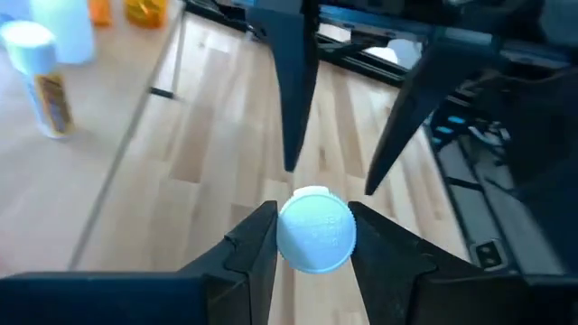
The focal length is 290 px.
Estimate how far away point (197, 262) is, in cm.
6.3
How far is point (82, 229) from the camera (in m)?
0.165
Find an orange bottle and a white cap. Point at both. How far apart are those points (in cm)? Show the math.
Orange bottle: pixel (101, 16), depth ≈ 25.5 cm
White cap: pixel (316, 224), depth ≈ 9.1 cm
Gap in the image plane ≈ 23.0 cm
Depth gap = 25.5 - 9.1 = 16.4 cm
Distance = √(gap in the image plane² + depth gap²) = √(23.0² + 16.4²) = 28.2 cm
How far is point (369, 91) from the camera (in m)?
0.662
